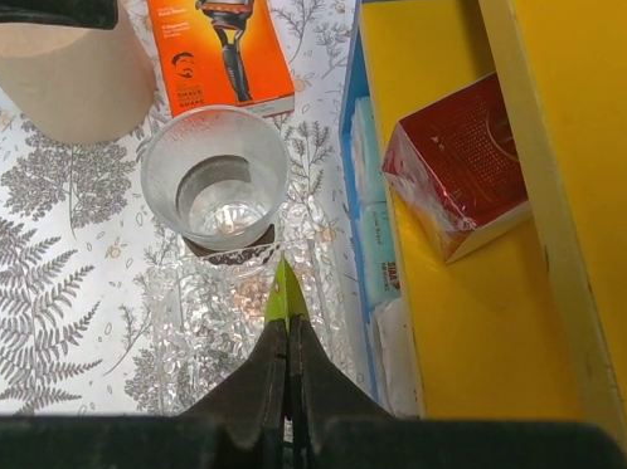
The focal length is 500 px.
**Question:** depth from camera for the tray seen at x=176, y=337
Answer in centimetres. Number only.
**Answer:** 35.0

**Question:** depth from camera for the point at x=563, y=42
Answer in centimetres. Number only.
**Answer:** 10.7

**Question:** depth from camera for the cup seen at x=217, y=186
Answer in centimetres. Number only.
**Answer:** 34.6

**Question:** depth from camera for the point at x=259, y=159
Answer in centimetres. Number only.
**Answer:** 31.3

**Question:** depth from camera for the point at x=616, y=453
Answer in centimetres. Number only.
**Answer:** 3.4

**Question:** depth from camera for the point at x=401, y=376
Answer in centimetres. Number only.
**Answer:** 28.2

